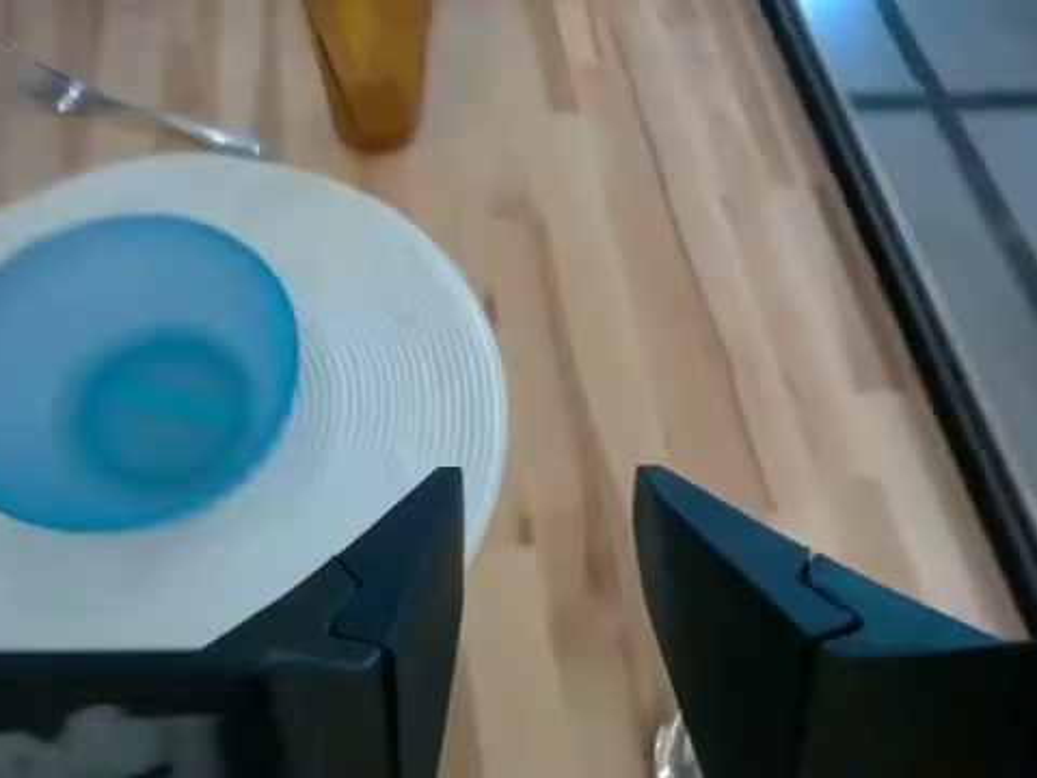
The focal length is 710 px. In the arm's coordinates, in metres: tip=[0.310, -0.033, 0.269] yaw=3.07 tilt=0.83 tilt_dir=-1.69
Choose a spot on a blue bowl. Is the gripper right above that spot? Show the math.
Blue bowl: at (115, 364)
Going straight down, the gripper lands at: (490, 669)
Error right in the picture ≈ -0.221 m
Error up in the picture ≈ 0.161 m
Picture right, in the arm's axes = (cos(yaw), sin(yaw)) = (cos(3.07), sin(3.07)) = (-0.997, 0.072)
Picture up, in the arm's axes = (-sin(yaw), cos(yaw)) = (-0.072, -0.997)
Move = error right · picture right + error up · picture up = -0.221 · (-0.997, 0.072) + 0.161 · (-0.072, -0.997) = (0.209, -0.176) m
Target = tip + move = (0.310, -0.033) + (0.209, -0.176) = (0.519, -0.209) m
Distance to move = √(0.209² + (-0.176)²) = 0.273 m
Lined up (within 0.02 m)? 0.273 ≥ 0.02, so no
